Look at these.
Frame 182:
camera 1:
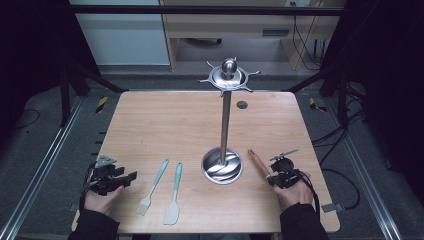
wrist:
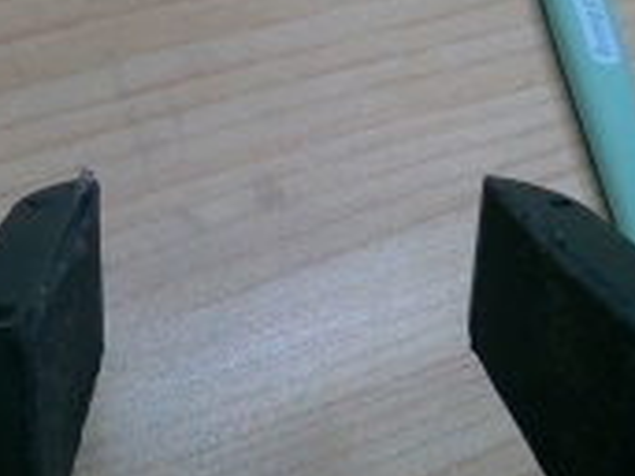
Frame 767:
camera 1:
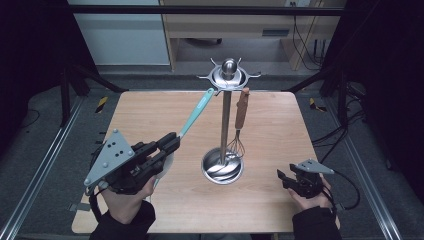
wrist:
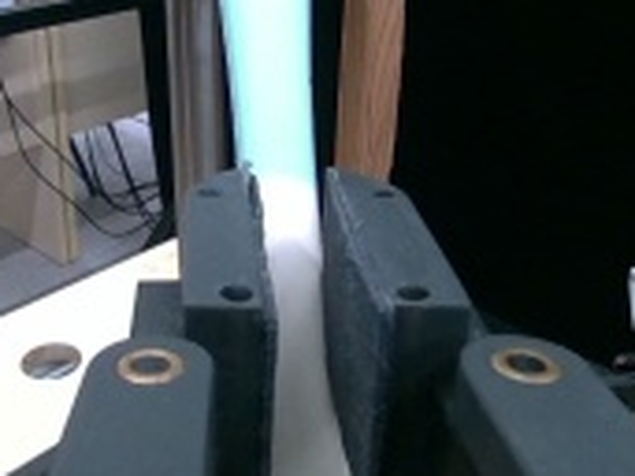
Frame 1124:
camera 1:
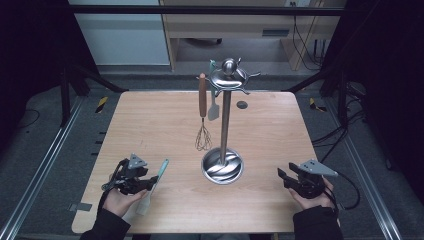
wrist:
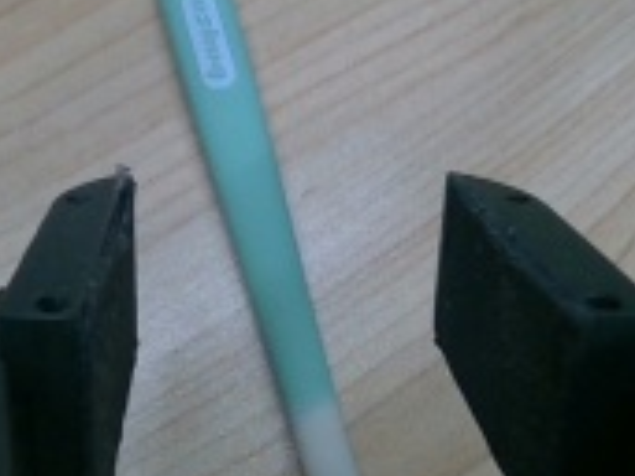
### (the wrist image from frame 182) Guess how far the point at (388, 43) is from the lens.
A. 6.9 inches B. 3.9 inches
A

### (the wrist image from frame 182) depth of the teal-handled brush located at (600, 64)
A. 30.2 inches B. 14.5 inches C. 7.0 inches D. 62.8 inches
C

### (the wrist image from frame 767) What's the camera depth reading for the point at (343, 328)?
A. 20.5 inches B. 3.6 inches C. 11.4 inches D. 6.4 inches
B

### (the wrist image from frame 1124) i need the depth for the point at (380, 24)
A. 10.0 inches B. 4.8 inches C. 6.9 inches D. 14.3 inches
C

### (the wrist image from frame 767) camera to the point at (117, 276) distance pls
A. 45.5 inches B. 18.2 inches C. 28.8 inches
C

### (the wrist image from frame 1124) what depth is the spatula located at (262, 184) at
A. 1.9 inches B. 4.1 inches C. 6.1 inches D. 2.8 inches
C

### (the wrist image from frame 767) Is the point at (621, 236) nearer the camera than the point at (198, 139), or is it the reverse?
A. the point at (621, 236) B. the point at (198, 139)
B

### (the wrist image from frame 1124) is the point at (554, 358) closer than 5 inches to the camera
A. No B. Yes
B

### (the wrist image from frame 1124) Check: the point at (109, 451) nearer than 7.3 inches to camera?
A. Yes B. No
A

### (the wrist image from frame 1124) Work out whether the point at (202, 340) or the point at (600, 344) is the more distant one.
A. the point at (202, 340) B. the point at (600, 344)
A

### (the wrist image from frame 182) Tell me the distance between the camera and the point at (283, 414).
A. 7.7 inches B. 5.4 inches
B

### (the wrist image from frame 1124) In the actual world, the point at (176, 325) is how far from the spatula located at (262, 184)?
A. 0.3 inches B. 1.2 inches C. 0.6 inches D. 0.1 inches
B

